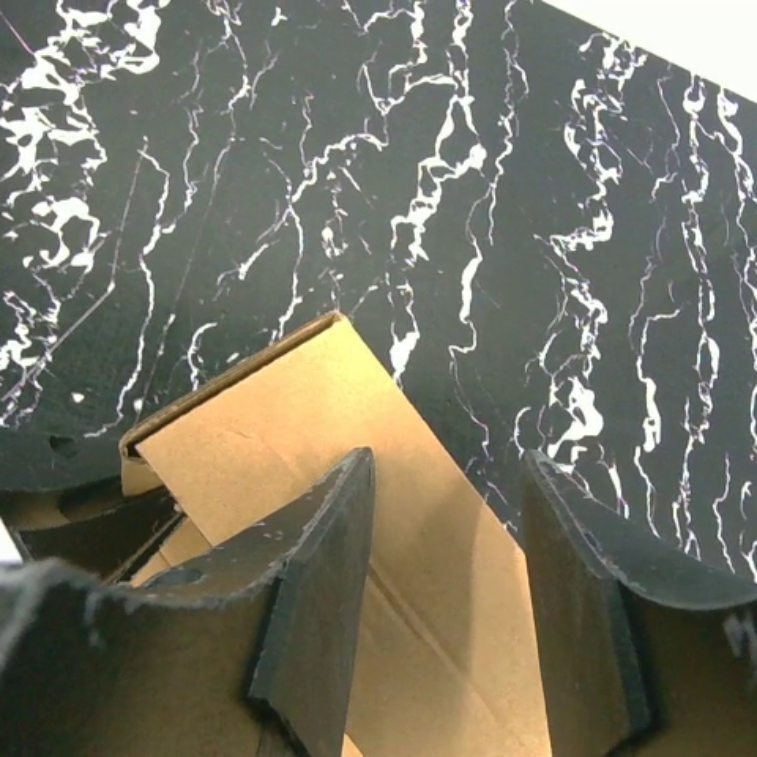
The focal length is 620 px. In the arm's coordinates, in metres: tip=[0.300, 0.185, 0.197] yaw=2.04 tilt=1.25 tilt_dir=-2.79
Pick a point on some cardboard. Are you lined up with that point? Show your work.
Cardboard: pixel (447, 674)
Going straight down, the gripper lands at: (423, 479)
Gap right in the picture ~ 0.008 m
Gap up in the picture ~ -0.048 m
Picture right, in the arm's axes = (cos(yaw), sin(yaw)) = (cos(2.04), sin(2.04)) = (-0.452, 0.892)
Picture up, in the arm's axes = (-sin(yaw), cos(yaw)) = (-0.892, -0.452)
Move = gap right * picture right + gap up * picture up = 0.008 * (-0.452, 0.892) + (-0.048) * (-0.892, -0.452) = (0.039, 0.029) m
New position = tip + move = (0.300, 0.185) + (0.039, 0.029) = (0.339, 0.214) m
Length of the move = sqrt(0.039**2 + 0.029**2) = 0.049 m
Lined up (within 0.02 m)? 0.049 >= 0.02, so no
